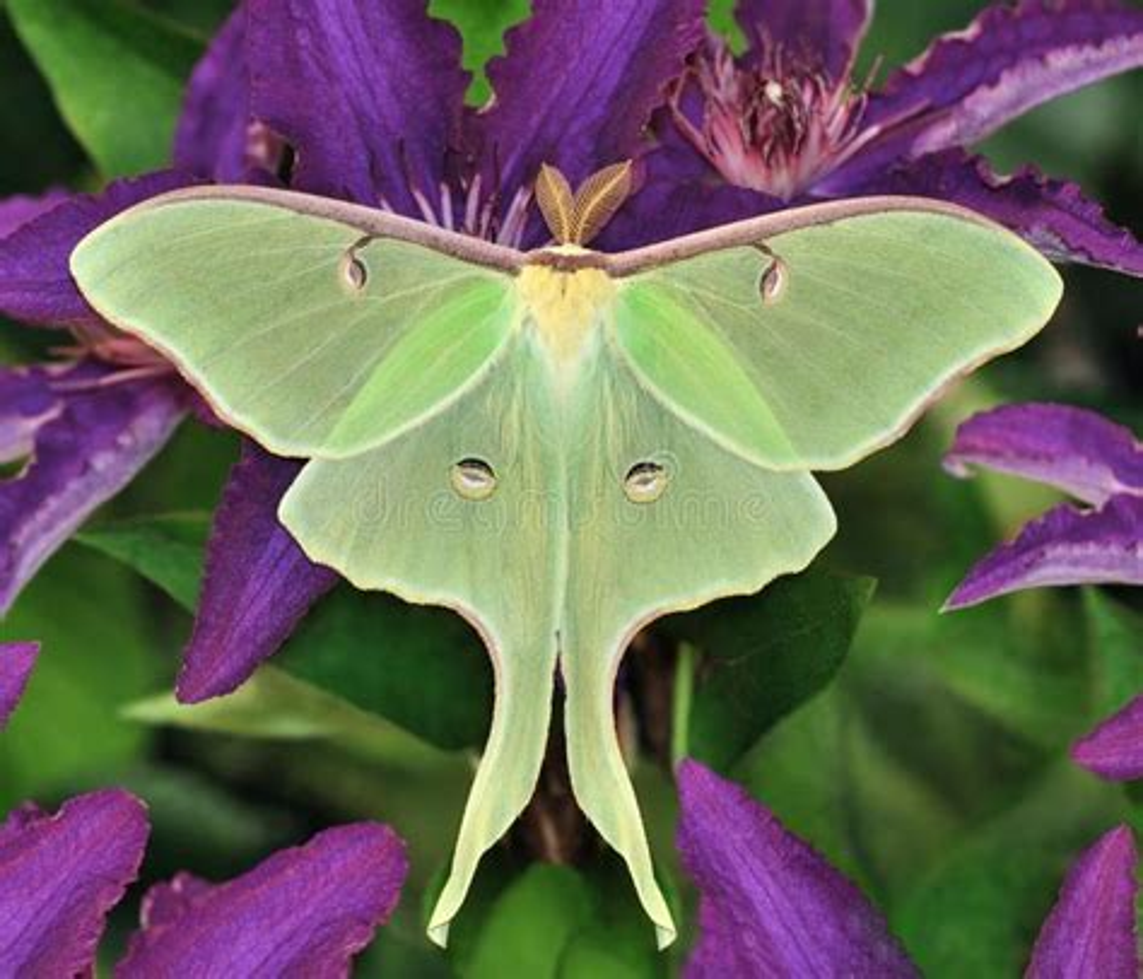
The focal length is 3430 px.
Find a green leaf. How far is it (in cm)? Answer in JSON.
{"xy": [341, 635], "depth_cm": 39.6}
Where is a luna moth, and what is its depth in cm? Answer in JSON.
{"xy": [565, 418], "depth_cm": 34.7}
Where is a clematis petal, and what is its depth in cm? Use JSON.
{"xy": [249, 582], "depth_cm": 35.8}
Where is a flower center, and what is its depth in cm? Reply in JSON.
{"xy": [768, 119], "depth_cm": 38.5}
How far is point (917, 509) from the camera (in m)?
0.526
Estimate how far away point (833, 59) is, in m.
0.406
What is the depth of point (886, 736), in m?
0.498
